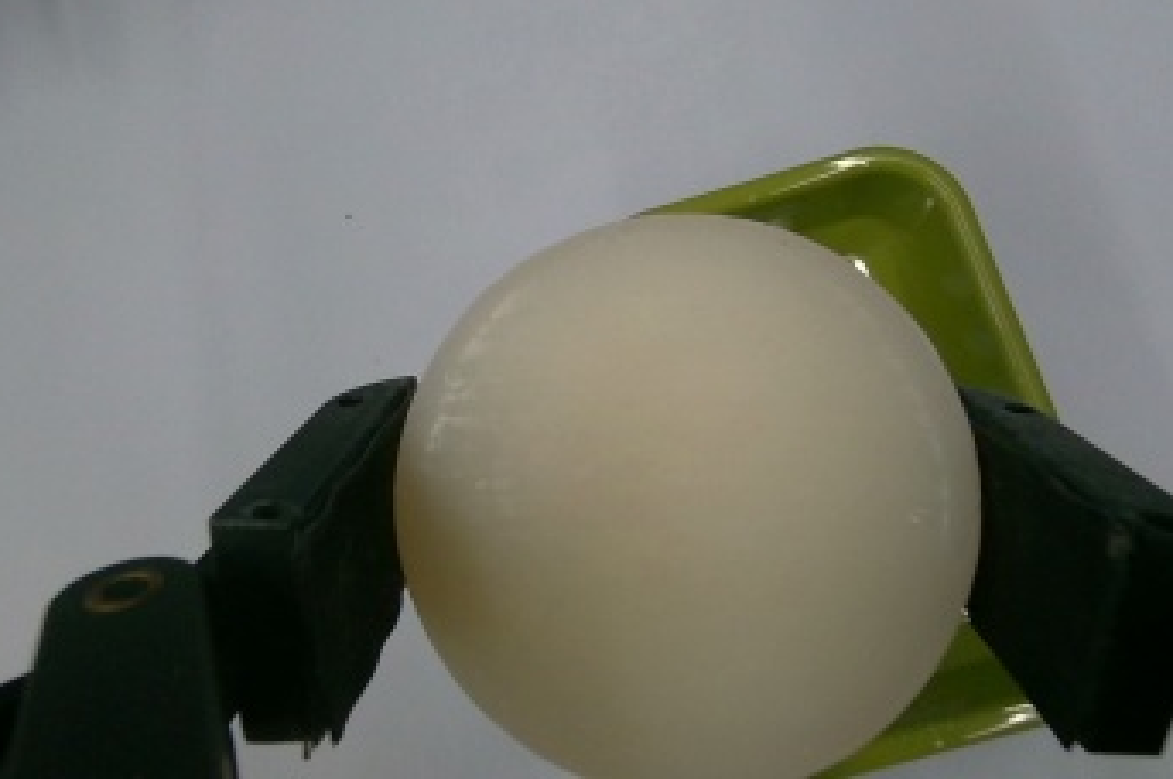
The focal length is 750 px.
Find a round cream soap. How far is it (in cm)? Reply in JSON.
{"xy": [692, 490], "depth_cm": 7.6}
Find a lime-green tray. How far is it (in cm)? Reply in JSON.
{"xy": [873, 199], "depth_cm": 17.9}
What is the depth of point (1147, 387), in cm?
18.8
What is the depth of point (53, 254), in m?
0.23
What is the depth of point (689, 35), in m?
0.22
